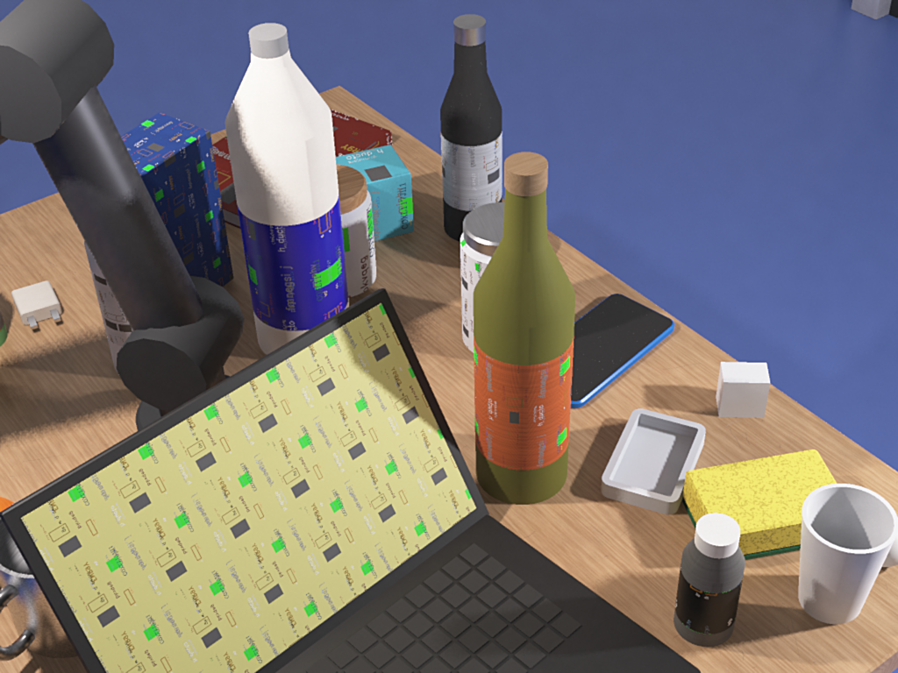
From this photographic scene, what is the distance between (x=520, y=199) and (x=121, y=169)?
0.295m

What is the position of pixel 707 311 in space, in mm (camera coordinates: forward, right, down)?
(2708, 525, -51)

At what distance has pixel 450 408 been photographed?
1.169 m

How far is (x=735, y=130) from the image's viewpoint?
3242 mm

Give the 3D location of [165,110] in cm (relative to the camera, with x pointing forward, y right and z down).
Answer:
(338.0, -72.0, -57.3)

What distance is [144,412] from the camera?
112.3 cm

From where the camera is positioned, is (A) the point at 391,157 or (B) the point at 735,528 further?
(A) the point at 391,157

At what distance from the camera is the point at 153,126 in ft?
4.001

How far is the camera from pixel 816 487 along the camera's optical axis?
103.8 cm

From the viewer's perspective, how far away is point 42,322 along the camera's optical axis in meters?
1.276

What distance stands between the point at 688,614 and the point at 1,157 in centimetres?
267.4

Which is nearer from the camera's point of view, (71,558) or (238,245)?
(71,558)

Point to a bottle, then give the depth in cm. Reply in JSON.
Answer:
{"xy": [286, 194], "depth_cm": 110.0}

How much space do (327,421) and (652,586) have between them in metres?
0.277

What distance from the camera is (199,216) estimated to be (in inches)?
48.91

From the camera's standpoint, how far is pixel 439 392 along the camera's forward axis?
118.6 cm

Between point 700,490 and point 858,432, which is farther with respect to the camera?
point 858,432

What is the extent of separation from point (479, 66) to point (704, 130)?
2.099 m
